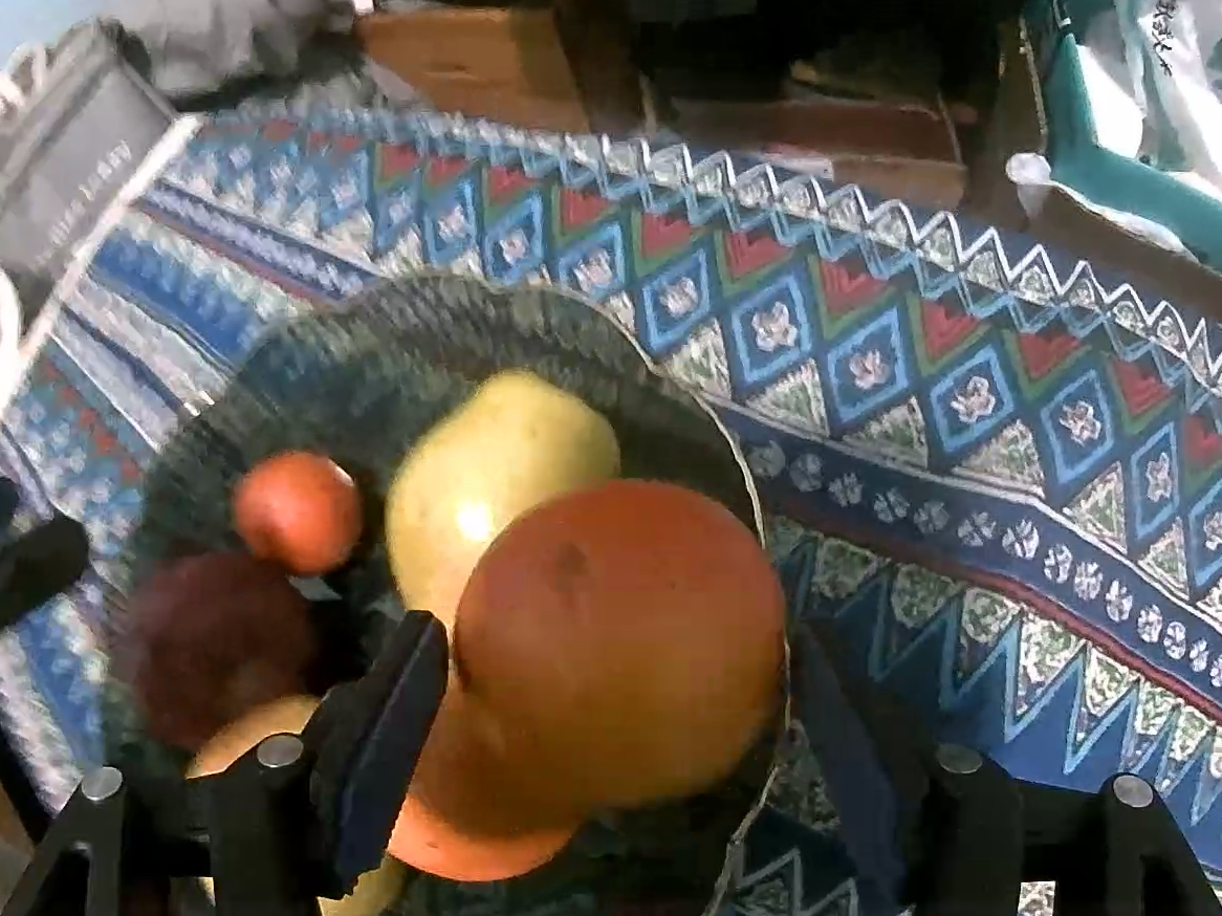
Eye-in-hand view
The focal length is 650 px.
Is the smaller orange fruit seen at 292,503 closer to the camera or farther from it than the large orange seen at 618,636? -> farther
relative to the smaller orange fruit seen at 292,503, is the patterned cloth seen at 1078,522 left or right in the picture? -> right
Which side of the image would the large orange seen at 618,636 move toward on its way to the smaller orange fruit seen at 292,503, the left or the right? -> left
Is the width of the large orange seen at 618,636 smaller than 0.1 meters? -> yes
